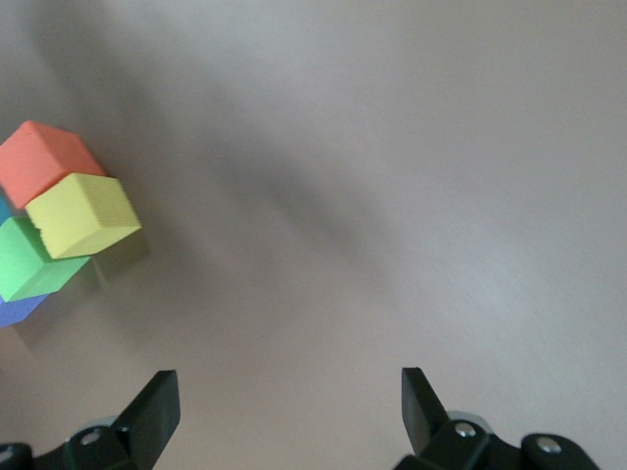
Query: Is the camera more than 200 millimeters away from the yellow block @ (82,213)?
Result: Yes
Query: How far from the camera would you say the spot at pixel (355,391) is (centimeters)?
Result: About 36.4 centimeters
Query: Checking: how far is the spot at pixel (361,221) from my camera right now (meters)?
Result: About 0.358 meters
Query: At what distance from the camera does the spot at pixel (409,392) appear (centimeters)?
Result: About 13.5 centimeters
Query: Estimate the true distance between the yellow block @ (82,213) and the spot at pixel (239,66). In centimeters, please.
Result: About 20.1 centimeters
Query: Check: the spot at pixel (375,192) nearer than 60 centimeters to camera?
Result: Yes
